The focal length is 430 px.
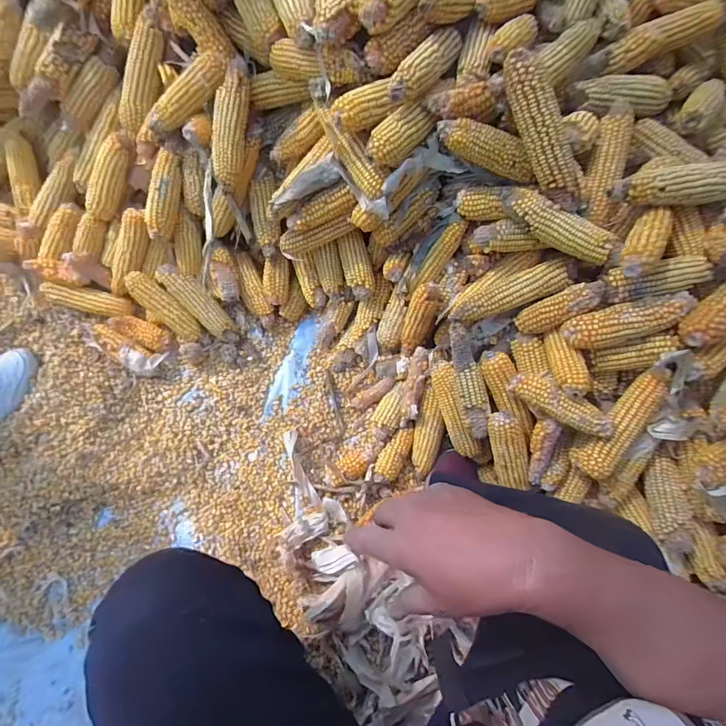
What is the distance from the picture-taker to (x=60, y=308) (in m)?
0.842

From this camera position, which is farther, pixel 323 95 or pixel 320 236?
pixel 320 236

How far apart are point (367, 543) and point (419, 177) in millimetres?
521

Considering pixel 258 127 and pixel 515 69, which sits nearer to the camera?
pixel 515 69

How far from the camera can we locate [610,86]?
1.810ft

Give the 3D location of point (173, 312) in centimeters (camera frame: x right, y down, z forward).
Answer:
(-35.4, -9.5, 81.0)

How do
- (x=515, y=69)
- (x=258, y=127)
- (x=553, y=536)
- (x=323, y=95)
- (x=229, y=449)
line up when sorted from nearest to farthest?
1. (x=553, y=536)
2. (x=515, y=69)
3. (x=323, y=95)
4. (x=258, y=127)
5. (x=229, y=449)

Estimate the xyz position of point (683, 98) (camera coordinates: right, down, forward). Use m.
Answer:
(0.410, -0.338, 0.553)

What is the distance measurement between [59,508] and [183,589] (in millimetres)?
492

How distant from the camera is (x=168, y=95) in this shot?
2.200ft

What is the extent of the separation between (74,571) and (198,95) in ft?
2.703

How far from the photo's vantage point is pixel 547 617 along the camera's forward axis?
271 millimetres

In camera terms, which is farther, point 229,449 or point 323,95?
point 229,449

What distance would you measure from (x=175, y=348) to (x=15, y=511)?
1.246 feet

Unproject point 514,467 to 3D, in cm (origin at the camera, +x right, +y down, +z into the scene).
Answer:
(23.8, 16.4, 68.1)

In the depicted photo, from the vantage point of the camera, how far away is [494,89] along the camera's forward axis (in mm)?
537

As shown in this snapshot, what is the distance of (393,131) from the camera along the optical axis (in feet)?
1.871

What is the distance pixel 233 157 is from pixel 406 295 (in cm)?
35.7

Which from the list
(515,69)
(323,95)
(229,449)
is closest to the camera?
(515,69)

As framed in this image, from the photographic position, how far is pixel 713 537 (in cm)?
62.3

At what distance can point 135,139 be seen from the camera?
0.740 metres

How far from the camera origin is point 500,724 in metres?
0.332

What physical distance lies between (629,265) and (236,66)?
0.630 metres
